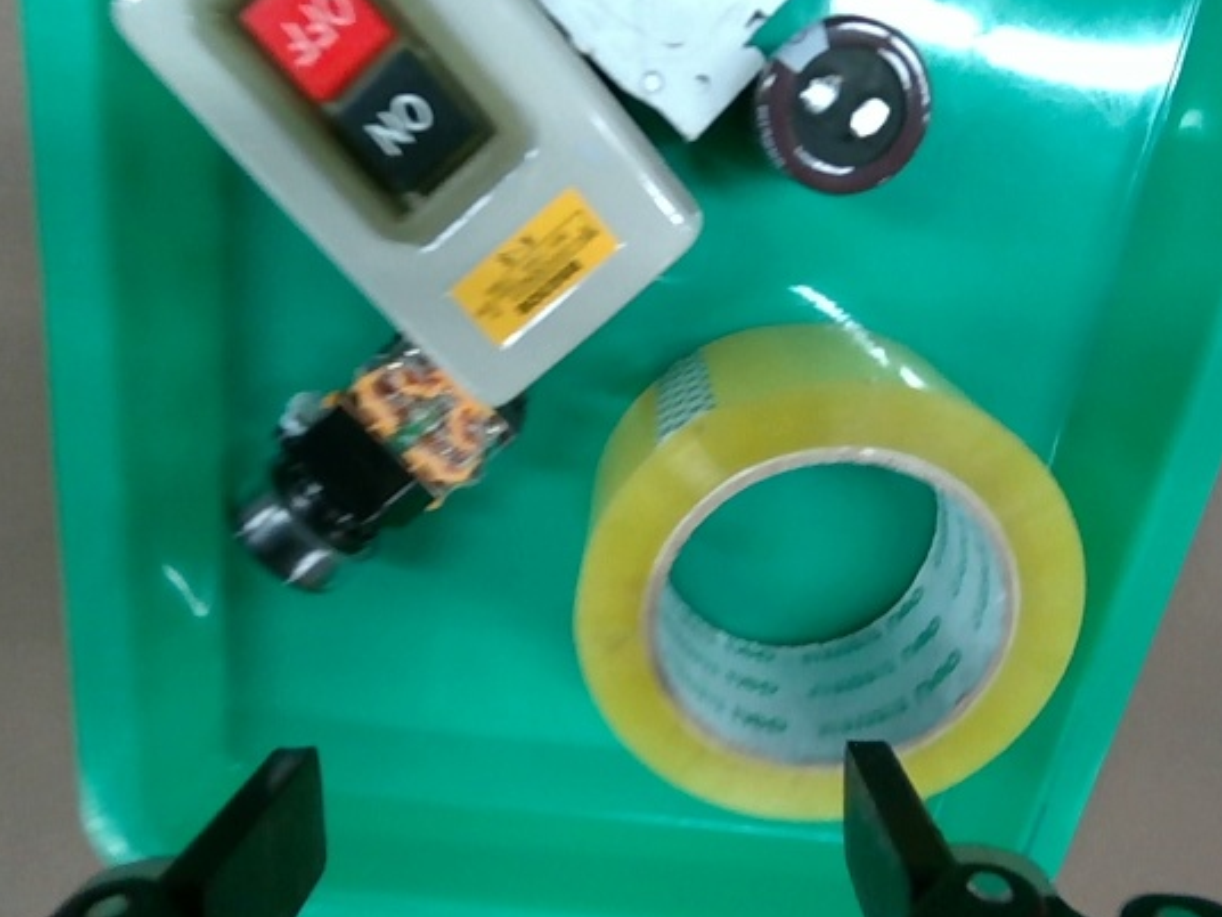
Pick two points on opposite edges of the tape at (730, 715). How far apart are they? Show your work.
True size: about 11.0 cm
Edges: (661, 772), (965, 400)
Size in pixels = sqrt((965 - 661)^2 + (772 - 400)^2) = 480 px
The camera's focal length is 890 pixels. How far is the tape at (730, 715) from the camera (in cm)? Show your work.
Distance = focal length * true size / size in pixels = 890 * 11.0 / 480 = 20.4 cm
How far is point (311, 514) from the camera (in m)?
0.201
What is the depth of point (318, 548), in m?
0.202
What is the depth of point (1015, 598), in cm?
19.4
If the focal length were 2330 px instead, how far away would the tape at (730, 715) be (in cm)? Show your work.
Distance = focal length * true size / size in pixels = 2330 * 11.0 / 480 = 53.4 cm
